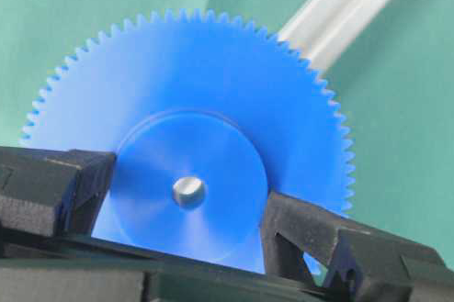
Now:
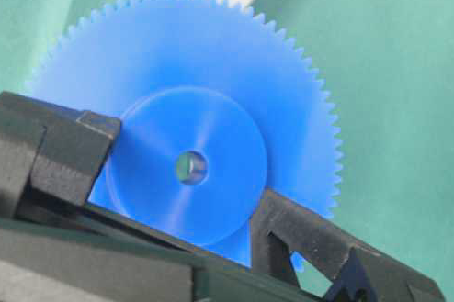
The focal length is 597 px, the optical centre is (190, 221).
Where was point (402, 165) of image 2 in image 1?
out of view
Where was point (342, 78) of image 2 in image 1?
[443, 139]
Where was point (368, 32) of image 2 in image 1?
out of view
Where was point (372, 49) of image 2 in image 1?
out of view
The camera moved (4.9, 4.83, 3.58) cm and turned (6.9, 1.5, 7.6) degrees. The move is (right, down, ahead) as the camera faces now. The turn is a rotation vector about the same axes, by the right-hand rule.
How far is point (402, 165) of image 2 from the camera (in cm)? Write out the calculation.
In image 1: out of view, so can't triangulate
Estimated depth ≈ 29.6 cm
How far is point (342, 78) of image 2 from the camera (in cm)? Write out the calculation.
In image 1: (443, 139)
Lens distortion: small
With the camera's turn undone = (443, 139) rotated by (-6.9, -1.5, -7.6) degrees = (414, 181)
Shift in y = 181 − 78 = 103 px
Pixels from centre = 181 − 221 = -40 px
Depth = (focal length × move down − pixels from centre × move ahead) ÷ shift = (597 × 4.83 − (-40) × 3.58) ÷ 103 = (2883.51 − (-143.2)) ÷ 103 = 3026.71 ÷ 103 = 29.4 cm
